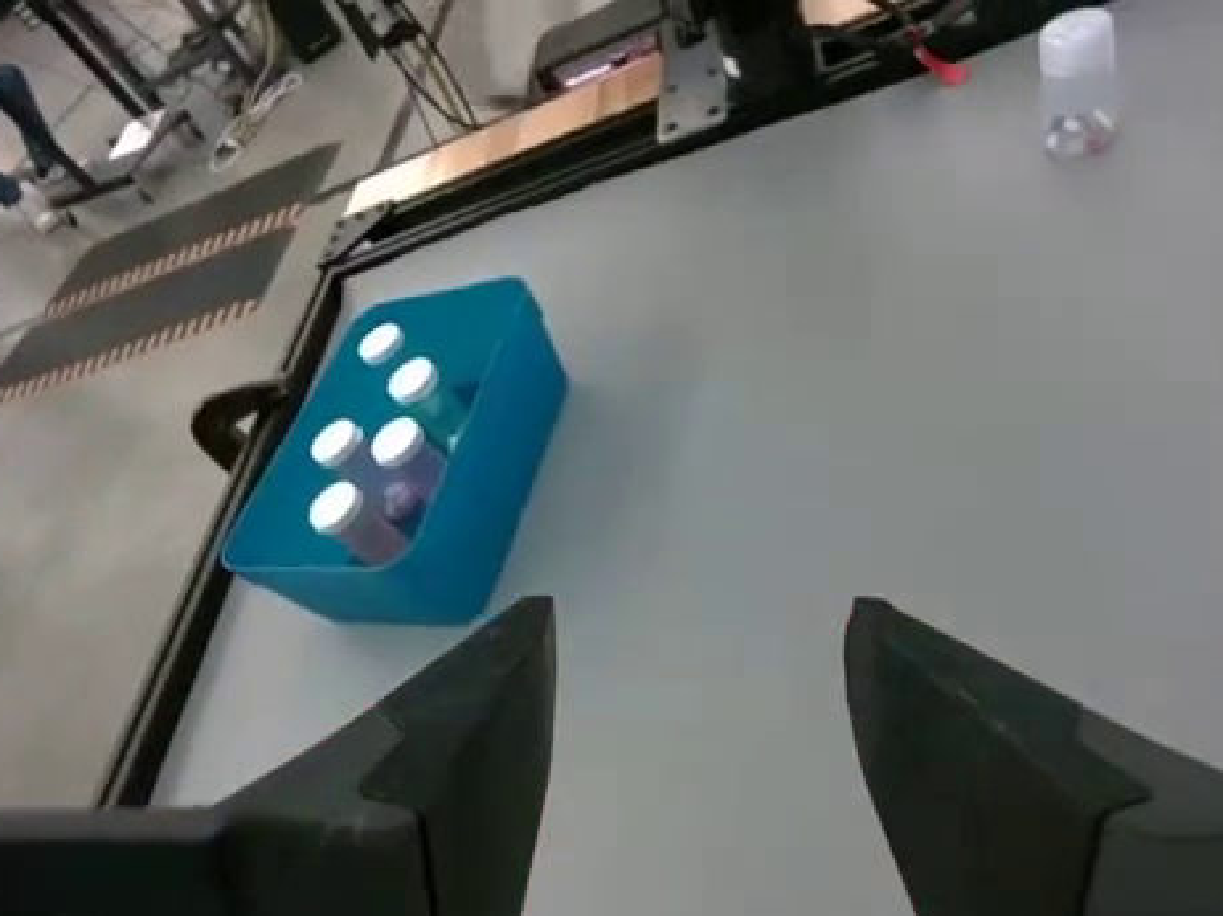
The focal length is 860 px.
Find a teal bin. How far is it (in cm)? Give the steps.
Position in the image: (472, 326)
Edges: (334, 618), (495, 282)
Apparent span = sqrt((495 - 334)^2 + (618 - 282)^2) = 373 px
True span ≈ 20.2 cm
Distance from the camera = focal length * true span / apparent span = 860 * 20.2 / 373 = 46.6 cm
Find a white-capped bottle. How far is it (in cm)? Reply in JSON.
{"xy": [1097, 107], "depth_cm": 41.8}
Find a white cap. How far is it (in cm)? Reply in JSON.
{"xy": [395, 446], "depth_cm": 43.2}
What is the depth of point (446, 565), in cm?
40.7
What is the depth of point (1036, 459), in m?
0.351
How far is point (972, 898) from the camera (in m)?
0.074
